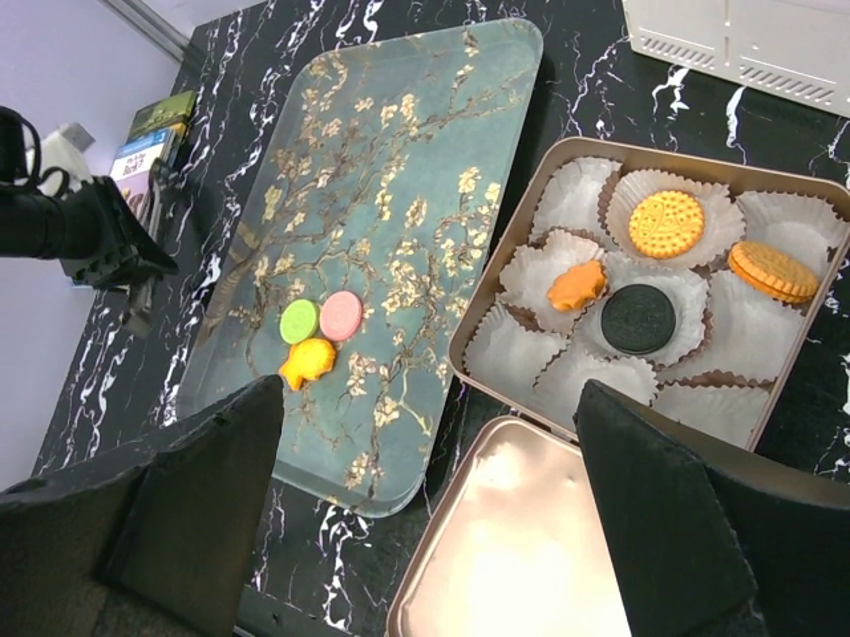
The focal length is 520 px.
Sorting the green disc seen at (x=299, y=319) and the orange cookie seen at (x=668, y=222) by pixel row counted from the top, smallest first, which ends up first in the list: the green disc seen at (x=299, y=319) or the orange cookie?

The orange cookie.

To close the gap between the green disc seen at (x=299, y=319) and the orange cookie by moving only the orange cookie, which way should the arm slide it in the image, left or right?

Left.

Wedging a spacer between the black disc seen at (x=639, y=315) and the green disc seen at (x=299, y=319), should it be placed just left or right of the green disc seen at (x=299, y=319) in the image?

Right.

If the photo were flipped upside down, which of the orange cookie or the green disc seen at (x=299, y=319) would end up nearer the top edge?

The green disc.

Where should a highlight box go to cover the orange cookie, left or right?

Right.

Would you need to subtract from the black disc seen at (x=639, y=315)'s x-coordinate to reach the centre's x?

Yes.

